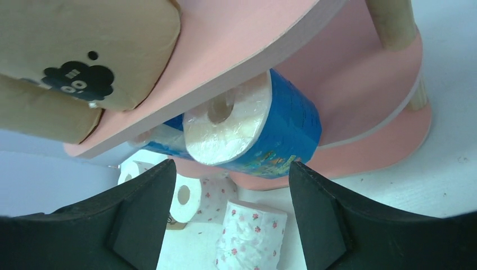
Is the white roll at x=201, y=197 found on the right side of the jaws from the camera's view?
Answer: Nope
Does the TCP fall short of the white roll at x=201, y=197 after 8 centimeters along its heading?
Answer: Yep
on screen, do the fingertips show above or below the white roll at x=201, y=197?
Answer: Above
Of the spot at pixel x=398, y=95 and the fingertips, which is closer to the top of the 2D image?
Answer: The spot at pixel x=398, y=95
